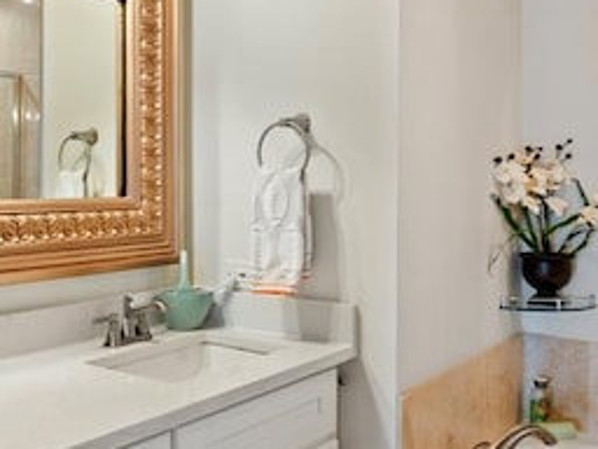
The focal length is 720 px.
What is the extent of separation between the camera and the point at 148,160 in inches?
83.2

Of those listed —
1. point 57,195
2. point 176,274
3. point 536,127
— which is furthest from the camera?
point 536,127

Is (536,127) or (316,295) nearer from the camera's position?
(316,295)

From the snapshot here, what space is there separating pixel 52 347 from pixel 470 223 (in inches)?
50.7

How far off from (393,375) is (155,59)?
3.69ft

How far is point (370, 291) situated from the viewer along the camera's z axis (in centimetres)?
193

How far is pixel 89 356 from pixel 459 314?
3.60 feet

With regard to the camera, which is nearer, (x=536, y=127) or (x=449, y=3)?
(x=449, y=3)

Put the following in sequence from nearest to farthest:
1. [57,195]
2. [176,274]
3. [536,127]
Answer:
[57,195] → [176,274] → [536,127]

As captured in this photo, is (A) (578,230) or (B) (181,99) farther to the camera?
(A) (578,230)

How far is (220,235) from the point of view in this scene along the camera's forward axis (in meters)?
2.19

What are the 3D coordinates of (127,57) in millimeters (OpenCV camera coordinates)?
(-512, -497, 2057)

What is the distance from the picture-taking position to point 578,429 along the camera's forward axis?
2.64m

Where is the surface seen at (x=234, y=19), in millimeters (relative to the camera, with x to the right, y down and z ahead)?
(-197, -618, 2113)

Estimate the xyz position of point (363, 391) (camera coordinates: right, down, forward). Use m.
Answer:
(0.16, 0.43, 1.95)

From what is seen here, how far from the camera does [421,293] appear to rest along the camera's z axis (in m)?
2.02

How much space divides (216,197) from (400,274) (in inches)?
24.6

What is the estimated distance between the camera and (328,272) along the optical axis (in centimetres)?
200

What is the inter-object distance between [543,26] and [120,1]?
1524 millimetres

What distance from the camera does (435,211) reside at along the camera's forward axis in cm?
207

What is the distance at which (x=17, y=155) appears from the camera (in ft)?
5.83

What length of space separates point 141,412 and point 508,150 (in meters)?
1.69

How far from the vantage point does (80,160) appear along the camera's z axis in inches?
76.8
